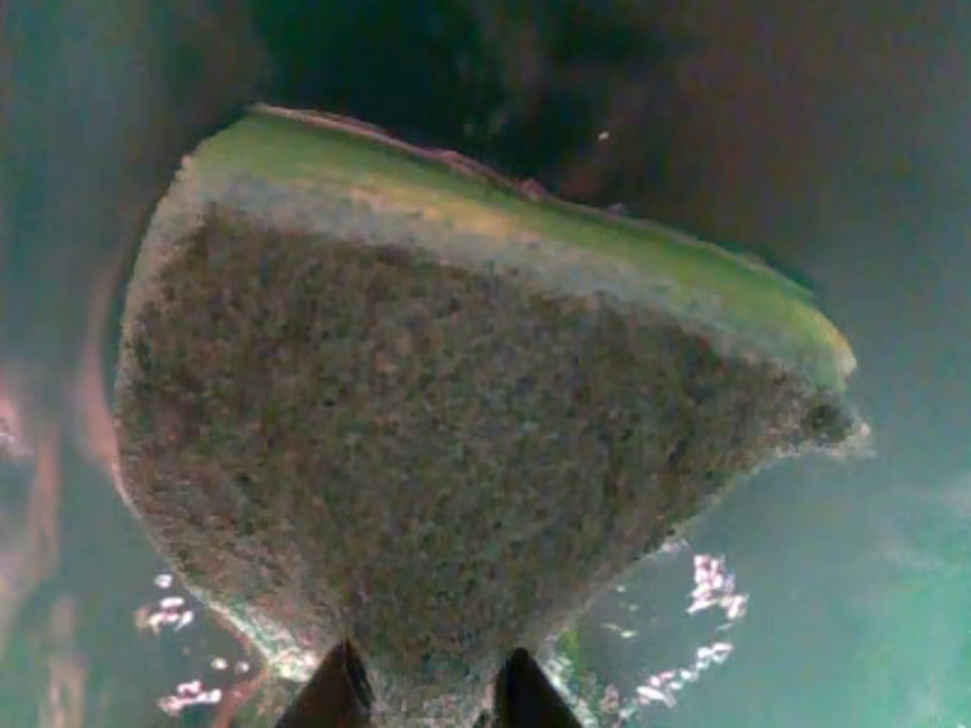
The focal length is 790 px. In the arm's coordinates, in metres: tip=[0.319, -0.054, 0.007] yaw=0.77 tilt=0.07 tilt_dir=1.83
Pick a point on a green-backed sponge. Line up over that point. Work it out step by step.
Green-backed sponge: pixel (448, 432)
Going straight down, the gripper lands at: (420, 688)
Gap right in the picture ≈ 0.002 m
Gap up in the picture ≈ 0.038 m
Picture right, in the arm's axes = (cos(yaw), sin(yaw)) = (cos(0.77), sin(0.77)) = (0.718, 0.696)
Picture up, in the arm's axes = (-sin(yaw), cos(yaw)) = (-0.696, 0.718)
Move = gap right × picture right + gap up × picture up = 0.002 × (0.718, 0.696) + 0.038 × (-0.696, 0.718) = (-0.025, 0.029) m
Goal = tip + move = (0.319, -0.054) + (-0.025, 0.029) = (0.294, -0.025) m
Length of the move = √((-0.025)² + 0.029²) = 0.038 m
Already lined up (within 0.02 m)? 0.038 ≥ 0.02, so no
